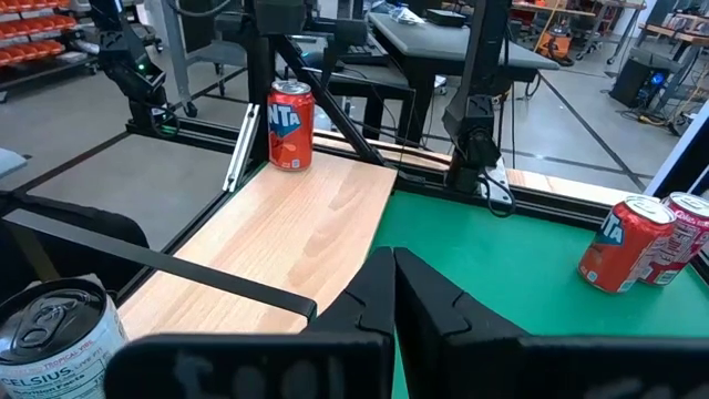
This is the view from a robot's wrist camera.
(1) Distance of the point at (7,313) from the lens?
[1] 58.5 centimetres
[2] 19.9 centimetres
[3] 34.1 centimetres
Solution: 2
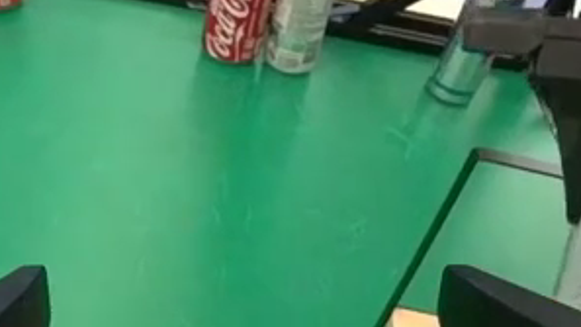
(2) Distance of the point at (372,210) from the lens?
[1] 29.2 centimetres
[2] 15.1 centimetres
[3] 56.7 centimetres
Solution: 3
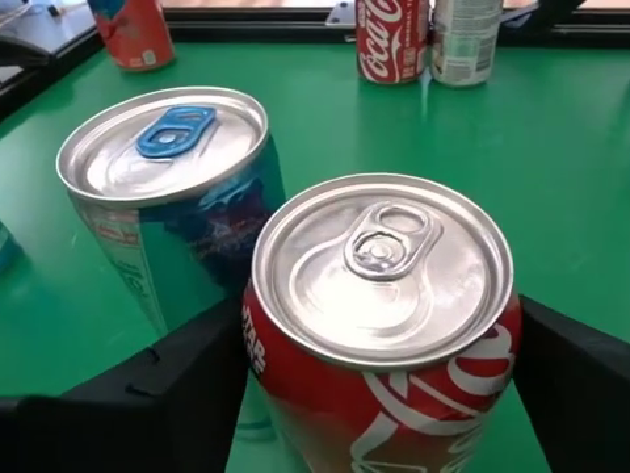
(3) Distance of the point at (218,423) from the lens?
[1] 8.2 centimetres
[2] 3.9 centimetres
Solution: 1
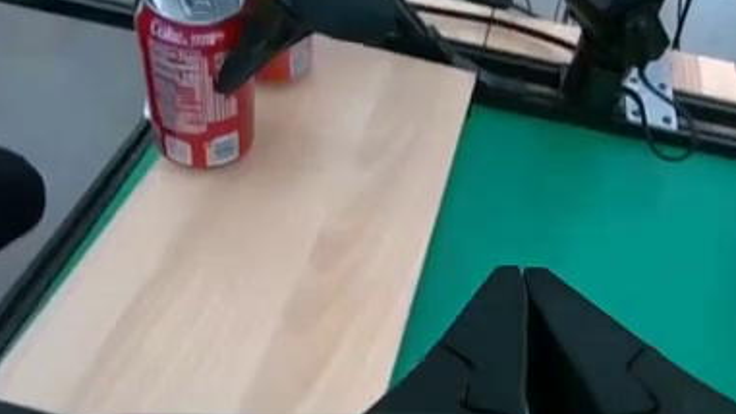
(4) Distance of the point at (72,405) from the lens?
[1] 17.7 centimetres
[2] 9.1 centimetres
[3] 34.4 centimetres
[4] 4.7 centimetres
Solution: 3
